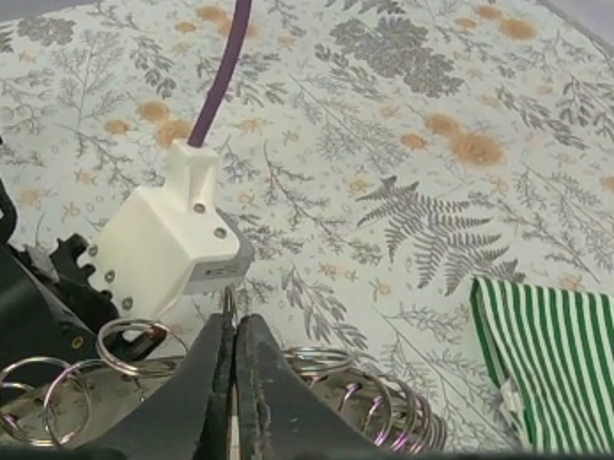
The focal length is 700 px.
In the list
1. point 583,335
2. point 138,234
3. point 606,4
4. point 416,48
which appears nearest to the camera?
point 138,234

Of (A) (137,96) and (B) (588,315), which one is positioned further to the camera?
(A) (137,96)

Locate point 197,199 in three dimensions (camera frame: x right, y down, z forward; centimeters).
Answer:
(-5.3, -1.5, 32.9)

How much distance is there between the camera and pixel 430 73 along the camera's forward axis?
70.4cm

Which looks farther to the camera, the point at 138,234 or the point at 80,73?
the point at 80,73

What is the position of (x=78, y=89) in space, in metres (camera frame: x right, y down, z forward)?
(-0.215, -0.132, 0.636)

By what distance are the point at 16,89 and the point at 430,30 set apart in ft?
1.42

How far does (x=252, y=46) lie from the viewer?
708 mm

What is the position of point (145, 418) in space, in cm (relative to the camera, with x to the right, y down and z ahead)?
(-2.1, 2.4, 8.8)

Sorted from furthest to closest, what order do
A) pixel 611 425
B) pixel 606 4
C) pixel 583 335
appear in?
pixel 606 4
pixel 583 335
pixel 611 425

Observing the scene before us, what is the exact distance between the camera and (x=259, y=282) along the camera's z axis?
505mm

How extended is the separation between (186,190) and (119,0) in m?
0.50

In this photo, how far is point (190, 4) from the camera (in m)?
0.75

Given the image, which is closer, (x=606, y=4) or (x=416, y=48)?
(x=416, y=48)

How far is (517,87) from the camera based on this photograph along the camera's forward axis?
2.301 feet

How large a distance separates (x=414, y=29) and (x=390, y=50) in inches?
2.16

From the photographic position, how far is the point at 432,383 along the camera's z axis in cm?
46.4

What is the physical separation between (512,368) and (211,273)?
0.754 feet

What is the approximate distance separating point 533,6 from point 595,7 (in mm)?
65

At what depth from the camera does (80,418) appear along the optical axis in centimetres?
21.0

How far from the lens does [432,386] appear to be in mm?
462

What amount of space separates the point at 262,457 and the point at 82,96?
0.61m

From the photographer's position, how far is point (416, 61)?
71.7 cm
